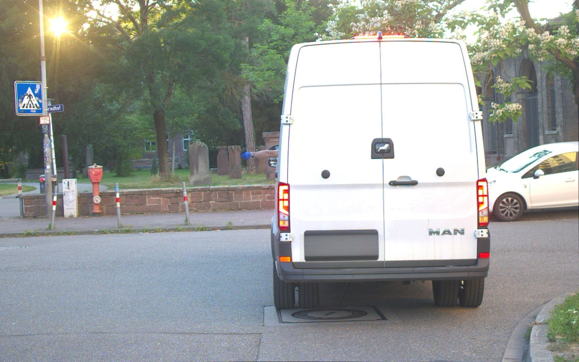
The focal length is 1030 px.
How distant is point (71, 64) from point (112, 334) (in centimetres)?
3360

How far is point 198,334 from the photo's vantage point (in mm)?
9047

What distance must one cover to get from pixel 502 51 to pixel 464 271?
43.4ft

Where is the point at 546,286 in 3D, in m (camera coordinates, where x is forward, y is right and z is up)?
(11.88, 2.98, -1.24)

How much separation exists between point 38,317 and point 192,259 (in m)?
5.43

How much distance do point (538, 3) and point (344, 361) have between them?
16.5 metres

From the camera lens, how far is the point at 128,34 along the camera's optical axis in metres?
46.3

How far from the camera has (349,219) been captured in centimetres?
904

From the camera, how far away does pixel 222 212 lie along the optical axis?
995 inches

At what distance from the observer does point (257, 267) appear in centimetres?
1439

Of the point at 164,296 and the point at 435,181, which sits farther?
the point at 164,296

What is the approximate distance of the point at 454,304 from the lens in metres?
10.0

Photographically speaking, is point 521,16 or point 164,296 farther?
point 521,16

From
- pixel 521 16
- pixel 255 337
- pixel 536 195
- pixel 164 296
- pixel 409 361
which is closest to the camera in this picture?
pixel 409 361

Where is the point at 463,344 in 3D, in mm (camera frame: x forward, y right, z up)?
(8473, 1447, -1366)

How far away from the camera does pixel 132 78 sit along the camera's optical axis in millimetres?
41402

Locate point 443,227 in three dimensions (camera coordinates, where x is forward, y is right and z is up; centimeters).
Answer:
(901, 136, -44)

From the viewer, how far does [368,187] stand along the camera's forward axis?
9.08 m

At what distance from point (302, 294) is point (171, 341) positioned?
210 cm

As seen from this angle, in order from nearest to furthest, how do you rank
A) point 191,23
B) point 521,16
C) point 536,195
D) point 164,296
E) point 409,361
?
point 409,361 → point 164,296 → point 536,195 → point 521,16 → point 191,23

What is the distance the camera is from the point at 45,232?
22342 millimetres

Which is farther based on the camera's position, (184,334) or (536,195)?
(536,195)

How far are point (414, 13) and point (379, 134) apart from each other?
14063 millimetres
